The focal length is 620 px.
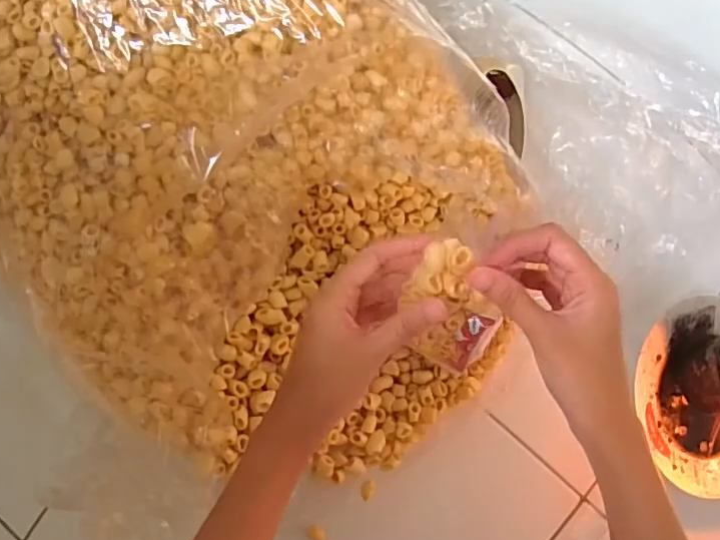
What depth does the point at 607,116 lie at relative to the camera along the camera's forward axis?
1.838ft

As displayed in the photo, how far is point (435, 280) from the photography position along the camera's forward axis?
33.1 centimetres

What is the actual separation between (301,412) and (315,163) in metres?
0.235

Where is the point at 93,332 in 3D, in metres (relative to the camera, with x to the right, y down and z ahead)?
(-0.211, 0.043, 0.457)

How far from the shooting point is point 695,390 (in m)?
0.518

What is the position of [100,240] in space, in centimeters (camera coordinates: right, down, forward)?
(-20.0, -3.0, 45.1)

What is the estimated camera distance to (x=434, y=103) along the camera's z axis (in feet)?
1.682

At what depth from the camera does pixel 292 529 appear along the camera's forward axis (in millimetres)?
509

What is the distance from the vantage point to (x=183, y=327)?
0.471 metres

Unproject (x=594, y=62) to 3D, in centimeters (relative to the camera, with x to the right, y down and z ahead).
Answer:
(26.6, -25.1, 64.7)

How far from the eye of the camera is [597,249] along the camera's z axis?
1.696 ft

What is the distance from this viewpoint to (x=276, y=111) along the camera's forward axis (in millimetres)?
479

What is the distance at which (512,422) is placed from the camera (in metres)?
0.535
